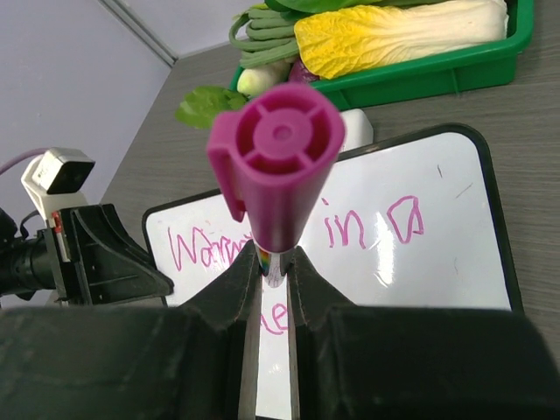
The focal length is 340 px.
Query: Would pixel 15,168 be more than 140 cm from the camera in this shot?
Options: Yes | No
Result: No
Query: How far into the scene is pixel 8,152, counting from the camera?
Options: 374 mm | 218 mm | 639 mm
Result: 639 mm
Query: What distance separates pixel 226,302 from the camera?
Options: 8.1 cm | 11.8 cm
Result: 8.1 cm
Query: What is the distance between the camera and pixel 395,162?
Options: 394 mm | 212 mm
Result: 212 mm
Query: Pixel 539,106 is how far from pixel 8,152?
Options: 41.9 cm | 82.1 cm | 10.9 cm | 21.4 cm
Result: 82.1 cm
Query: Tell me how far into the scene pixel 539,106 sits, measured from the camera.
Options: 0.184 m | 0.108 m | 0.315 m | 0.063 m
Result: 0.315 m
